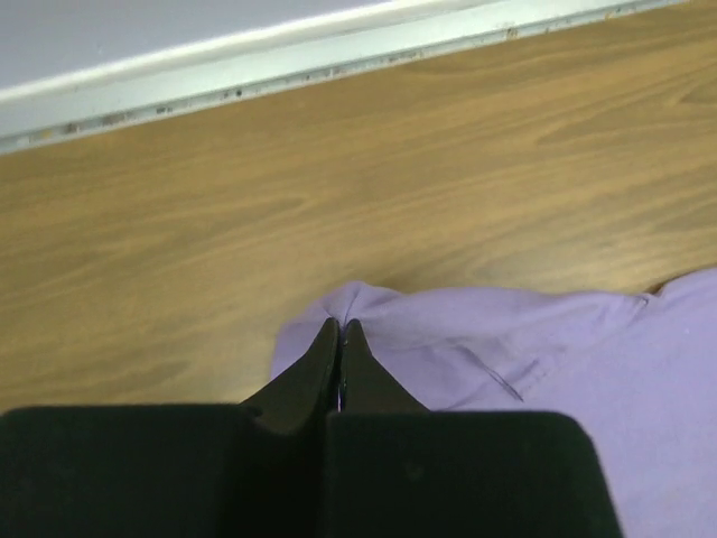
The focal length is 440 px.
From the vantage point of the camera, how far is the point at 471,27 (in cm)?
28.1

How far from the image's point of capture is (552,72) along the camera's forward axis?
278 mm

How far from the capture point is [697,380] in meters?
0.251

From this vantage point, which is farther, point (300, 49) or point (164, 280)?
point (300, 49)

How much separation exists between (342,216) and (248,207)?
0.056m

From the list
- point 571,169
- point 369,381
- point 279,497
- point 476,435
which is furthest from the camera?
point 571,169

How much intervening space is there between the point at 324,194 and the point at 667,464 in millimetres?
249

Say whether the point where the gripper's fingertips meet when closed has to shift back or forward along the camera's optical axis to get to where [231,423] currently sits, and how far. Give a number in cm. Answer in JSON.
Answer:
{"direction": "back", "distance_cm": 11.3}

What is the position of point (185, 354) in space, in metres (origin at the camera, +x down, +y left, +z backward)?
(0.045, 0.100, -0.249)

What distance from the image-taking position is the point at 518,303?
225 mm

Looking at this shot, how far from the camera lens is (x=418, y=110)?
0.272 metres

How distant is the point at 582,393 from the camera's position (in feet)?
0.800

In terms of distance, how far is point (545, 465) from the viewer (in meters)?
0.031

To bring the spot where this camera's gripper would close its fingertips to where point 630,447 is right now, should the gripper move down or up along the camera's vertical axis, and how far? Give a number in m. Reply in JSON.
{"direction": "down", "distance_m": 0.081}

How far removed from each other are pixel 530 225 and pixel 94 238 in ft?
0.852

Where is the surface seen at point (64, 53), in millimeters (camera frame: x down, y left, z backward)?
(-128, 172, -251)

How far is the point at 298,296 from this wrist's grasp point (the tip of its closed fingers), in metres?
0.110

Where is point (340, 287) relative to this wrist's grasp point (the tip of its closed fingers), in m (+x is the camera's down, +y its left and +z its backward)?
(-0.009, 0.007, -0.105)

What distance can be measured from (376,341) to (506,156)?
5.65 inches

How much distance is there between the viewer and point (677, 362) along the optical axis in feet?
0.825

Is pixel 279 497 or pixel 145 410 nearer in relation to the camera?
pixel 145 410

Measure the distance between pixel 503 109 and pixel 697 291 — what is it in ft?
0.521

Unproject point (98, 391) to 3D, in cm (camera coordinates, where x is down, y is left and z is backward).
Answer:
(6.6, 14.9, -24.5)

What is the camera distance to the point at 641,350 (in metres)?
0.250

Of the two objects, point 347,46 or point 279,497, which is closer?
point 279,497

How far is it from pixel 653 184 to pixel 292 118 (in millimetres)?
227

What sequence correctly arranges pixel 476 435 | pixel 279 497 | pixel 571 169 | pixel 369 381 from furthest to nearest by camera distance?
pixel 571 169, pixel 369 381, pixel 279 497, pixel 476 435
